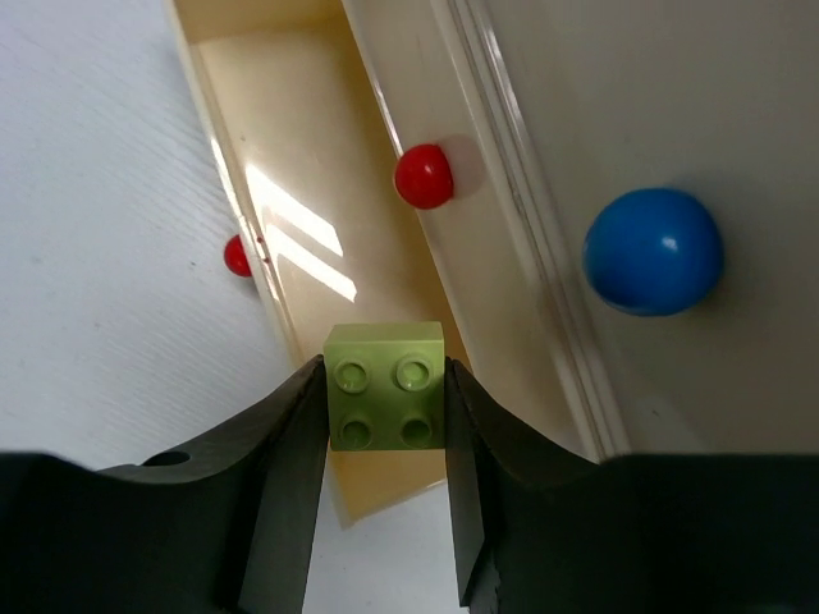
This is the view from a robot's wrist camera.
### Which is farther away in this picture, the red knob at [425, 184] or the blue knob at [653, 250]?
red knob

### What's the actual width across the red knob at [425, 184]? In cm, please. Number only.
1.7

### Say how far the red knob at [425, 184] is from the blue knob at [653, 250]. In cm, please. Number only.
8.7

